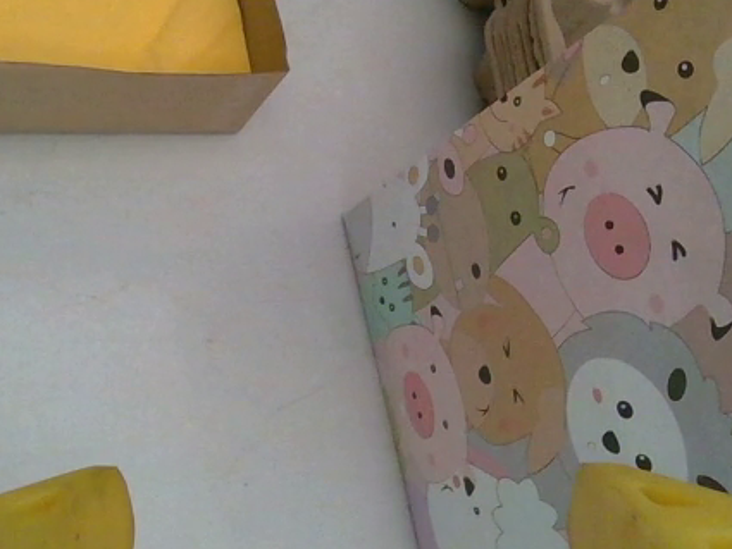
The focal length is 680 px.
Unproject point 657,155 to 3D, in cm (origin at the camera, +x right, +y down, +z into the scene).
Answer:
(8.3, -3.4, 19.6)

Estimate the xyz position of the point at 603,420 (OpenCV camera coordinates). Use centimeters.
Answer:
(7.6, 4.7, 22.1)

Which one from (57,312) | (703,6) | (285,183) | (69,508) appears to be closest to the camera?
(69,508)

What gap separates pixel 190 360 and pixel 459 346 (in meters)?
0.113

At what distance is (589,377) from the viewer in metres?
0.224

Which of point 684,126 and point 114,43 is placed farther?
point 114,43

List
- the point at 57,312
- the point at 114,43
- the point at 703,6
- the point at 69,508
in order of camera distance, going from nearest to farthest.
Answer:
the point at 69,508 → the point at 703,6 → the point at 57,312 → the point at 114,43

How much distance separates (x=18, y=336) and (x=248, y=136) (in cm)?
14.2

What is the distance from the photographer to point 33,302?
0.259 m

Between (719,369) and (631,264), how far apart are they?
38mm

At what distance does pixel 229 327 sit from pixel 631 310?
0.553 ft

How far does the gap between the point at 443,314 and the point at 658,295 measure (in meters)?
0.099

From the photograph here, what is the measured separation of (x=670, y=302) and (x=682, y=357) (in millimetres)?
16

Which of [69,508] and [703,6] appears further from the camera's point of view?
[703,6]

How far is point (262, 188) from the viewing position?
32.7 cm

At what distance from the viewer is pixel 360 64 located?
38.3cm

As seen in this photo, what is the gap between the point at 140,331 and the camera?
0.279m

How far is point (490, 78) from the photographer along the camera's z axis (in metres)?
0.400

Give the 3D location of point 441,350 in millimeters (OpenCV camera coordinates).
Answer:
(31, 32, 287)

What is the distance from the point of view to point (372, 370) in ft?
1.099

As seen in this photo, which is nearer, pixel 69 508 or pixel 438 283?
pixel 69 508

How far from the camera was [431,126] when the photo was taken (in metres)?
0.400

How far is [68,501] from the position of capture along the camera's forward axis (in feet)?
0.259
